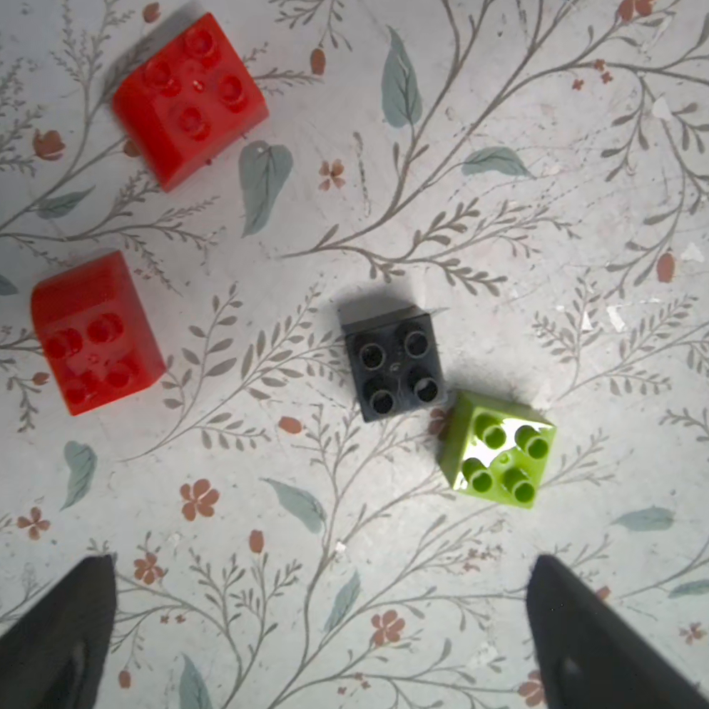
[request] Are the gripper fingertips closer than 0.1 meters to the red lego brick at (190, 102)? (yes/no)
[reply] No
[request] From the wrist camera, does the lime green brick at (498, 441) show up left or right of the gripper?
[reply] Hmm, right.
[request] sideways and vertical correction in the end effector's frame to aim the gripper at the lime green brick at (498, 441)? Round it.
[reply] Go 0.07 meters to the right and 0.03 meters down.
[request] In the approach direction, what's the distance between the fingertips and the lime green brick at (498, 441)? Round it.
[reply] 0.07 meters along the approach axis.
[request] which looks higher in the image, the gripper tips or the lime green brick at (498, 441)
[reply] The lime green brick at (498, 441) is higher in the image.
